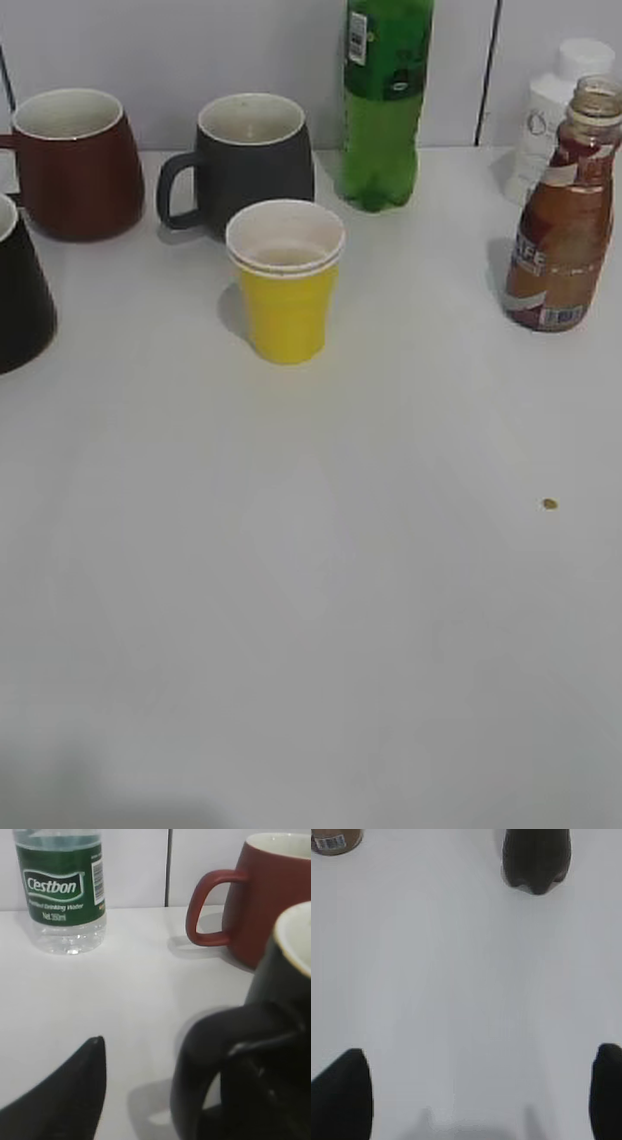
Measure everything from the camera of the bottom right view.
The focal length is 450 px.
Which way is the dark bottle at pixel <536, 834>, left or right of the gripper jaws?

Hmm, right.

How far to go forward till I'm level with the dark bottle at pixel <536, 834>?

0.264 metres forward.

